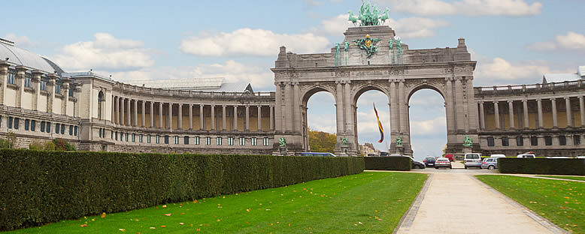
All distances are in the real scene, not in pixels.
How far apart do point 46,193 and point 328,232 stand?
9.34 m

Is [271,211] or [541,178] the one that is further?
[541,178]

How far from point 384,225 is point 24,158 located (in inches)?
462

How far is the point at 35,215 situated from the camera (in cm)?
1661

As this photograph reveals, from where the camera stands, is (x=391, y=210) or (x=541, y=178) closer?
(x=391, y=210)

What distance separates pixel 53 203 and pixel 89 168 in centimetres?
234

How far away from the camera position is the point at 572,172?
2082 inches

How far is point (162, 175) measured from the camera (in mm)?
23562

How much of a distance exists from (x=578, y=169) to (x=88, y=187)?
49.1 meters

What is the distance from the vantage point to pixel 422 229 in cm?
1673

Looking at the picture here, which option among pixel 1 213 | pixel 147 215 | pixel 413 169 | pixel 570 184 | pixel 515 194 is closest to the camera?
pixel 1 213

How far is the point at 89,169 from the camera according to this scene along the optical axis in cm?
1944

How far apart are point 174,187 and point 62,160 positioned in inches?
266

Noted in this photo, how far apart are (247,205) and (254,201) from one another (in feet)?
7.16

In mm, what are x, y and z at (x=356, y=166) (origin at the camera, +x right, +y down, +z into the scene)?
(6839, 5319, 55906)

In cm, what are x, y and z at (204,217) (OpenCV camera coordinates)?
(-314, 359, 1867)

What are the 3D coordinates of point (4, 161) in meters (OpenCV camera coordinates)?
(-8.83, 1.37, 16.09)

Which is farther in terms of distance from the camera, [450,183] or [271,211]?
[450,183]

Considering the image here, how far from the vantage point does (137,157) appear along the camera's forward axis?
72.8 ft

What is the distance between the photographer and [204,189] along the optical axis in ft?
87.2

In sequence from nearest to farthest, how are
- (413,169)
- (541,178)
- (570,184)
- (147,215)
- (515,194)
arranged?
1. (147,215)
2. (515,194)
3. (570,184)
4. (541,178)
5. (413,169)

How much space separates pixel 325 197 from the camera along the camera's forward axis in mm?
26406

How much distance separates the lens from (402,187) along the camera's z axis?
33750 millimetres
